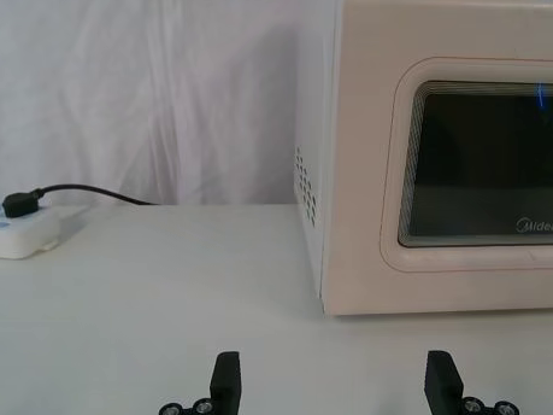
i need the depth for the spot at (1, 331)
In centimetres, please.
about 38.6 cm

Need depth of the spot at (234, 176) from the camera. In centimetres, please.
about 69.9 cm

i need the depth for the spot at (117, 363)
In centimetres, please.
about 35.0 cm

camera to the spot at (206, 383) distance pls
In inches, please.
about 13.1 in

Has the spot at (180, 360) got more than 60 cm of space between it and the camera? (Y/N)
N

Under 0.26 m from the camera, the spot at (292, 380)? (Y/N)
N

